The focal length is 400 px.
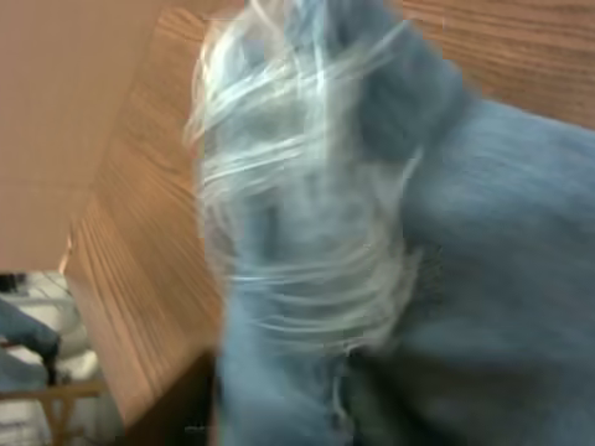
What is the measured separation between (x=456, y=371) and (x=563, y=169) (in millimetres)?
111

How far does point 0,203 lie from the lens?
55.0 centimetres

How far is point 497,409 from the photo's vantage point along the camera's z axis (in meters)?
0.202

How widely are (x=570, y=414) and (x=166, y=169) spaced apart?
1.348ft

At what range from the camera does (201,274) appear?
1.252 feet

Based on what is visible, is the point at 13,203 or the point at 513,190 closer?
the point at 513,190

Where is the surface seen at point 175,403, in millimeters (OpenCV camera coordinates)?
(-21, 30, 67)

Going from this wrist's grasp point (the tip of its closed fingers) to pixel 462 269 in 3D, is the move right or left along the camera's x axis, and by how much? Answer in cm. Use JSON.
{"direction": "right", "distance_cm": 8.7}

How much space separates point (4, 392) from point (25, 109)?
1.721 m

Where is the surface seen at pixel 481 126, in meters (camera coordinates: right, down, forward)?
(0.092, -0.048, 0.204)

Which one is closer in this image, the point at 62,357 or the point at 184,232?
the point at 184,232

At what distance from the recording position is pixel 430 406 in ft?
0.720

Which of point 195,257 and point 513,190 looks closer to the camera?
point 513,190

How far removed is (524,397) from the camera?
0.642 feet

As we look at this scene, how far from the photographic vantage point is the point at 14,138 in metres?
0.518

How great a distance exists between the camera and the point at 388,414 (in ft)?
0.221

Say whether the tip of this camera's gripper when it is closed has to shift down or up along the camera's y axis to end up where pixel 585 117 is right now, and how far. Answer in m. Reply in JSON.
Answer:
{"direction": "up", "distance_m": 0.087}

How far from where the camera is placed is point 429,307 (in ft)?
0.703

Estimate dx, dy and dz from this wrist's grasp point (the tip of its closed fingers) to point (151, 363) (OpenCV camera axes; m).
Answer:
(-0.149, 0.113, 0.320)

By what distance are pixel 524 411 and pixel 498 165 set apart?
11.9cm

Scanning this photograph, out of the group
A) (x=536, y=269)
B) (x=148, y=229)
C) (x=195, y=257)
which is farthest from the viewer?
(x=148, y=229)

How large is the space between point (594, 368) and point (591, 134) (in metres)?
0.106

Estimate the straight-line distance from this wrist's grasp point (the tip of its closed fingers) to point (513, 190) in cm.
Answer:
15.2

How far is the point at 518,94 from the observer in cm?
22.3

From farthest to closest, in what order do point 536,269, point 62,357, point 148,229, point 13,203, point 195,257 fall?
point 62,357 > point 13,203 > point 148,229 > point 195,257 > point 536,269

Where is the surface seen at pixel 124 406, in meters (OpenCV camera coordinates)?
(-0.192, 0.204, 0.437)

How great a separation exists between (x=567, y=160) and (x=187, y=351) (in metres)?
0.333
